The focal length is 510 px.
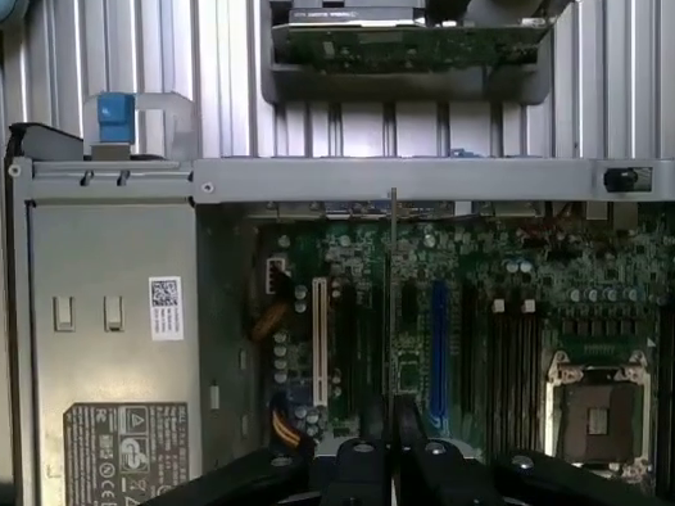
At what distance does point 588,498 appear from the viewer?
0.282 feet

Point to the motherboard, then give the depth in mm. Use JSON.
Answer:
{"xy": [363, 261], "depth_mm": 352}

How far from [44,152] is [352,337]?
0.713 ft

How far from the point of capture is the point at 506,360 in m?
0.350

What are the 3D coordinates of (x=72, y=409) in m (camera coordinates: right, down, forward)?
(-0.108, 0.063, 0.206)

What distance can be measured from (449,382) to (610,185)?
19.7 cm

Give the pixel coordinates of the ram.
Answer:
(390, 312)

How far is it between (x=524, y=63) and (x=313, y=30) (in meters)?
0.142

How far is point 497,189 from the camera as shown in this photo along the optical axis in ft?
0.652

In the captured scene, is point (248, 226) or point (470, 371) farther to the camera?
point (470, 371)

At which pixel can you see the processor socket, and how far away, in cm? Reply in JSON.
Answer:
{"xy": [598, 416], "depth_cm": 35.3}

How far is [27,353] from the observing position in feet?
0.668

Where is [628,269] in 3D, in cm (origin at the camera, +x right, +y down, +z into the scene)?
(20.6, 1.1, 35.1)

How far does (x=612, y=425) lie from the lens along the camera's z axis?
35.3cm

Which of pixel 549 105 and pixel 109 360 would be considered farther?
pixel 549 105

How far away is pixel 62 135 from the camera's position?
228 mm

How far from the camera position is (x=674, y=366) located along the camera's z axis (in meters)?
0.351

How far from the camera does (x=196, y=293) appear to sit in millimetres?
206

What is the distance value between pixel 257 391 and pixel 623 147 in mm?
318

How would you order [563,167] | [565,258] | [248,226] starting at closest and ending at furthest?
1. [563,167]
2. [248,226]
3. [565,258]
